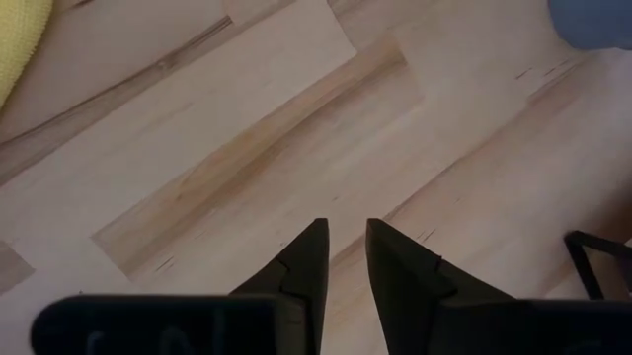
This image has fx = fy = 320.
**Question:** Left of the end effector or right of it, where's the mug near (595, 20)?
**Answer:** Right

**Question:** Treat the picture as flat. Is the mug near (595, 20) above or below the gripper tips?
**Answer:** Above

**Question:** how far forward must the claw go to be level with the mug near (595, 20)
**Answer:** Approximately 13.1 centimeters

